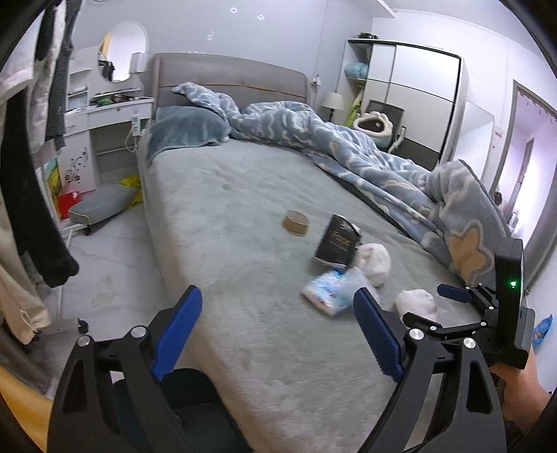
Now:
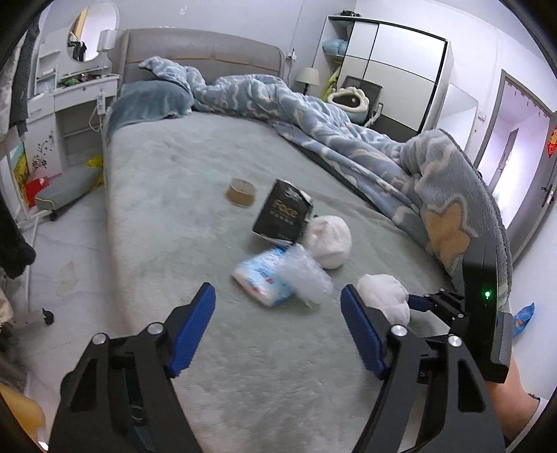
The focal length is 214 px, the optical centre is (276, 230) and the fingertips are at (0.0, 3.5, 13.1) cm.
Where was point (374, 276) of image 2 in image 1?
[409, 291]
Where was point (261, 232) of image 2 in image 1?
[323, 258]
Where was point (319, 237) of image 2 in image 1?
[367, 261]
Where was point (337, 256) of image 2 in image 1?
[380, 276]
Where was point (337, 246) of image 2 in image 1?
[380, 268]
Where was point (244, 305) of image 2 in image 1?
[313, 316]
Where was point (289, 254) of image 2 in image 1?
[348, 275]
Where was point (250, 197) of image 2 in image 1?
[305, 227]
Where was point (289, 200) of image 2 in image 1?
[344, 231]
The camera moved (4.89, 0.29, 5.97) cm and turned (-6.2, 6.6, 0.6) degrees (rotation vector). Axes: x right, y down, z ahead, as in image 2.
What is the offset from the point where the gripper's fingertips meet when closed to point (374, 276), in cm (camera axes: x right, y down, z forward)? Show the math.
In image 1: (409, 291)
Lens distortion: too large to triangulate
Estimated depth ≈ 22.6 cm
Right of the camera ≈ 11.3 cm
Down from the camera ≈ 5.3 cm
Offset = (right, down, depth) − fingertips = (11.3, 5.3, 22.6) − (0.0, 3.5, 13.1) = (11.3, 1.8, 9.5) cm
If I closed now, would that point be between the fingertips? no
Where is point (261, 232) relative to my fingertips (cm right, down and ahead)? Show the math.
In image 1: (323, 258)
Lens distortion: small
Corrected for the turn = (323, 258) rotated by (6.2, -6.6, -0.6) degrees = (298, 234)
Parallax in x = 298 − 261 = 37 px
Pixels from centre = 298 − 276 = 22 px
Depth = (focal length × move right − pixels from centre × move ahead) ÷ parallax = (214 × 4.89 − 22 × 5.97) ÷ 37 = (1046.46 − 131.34) ÷ 37 = 915.12 ÷ 37 = 24.7 cm
Right of the camera = (x − centre x) × depth ÷ focal length = (261 − 276) × 24.7 ÷ 214 = -1.7 cm
Down from the camera = (y − centre y) × depth ÷ focal length = (232 − 230) × 24.7 ÷ 214 = 0.2 cm
Offset = (right, down, depth) − fingertips = (-1.7, 0.2, 24.7) − (0.0, 3.5, 13.1) = (-1.7, -3.3, 11.6) cm
If I closed now, would that point be between the fingertips? no
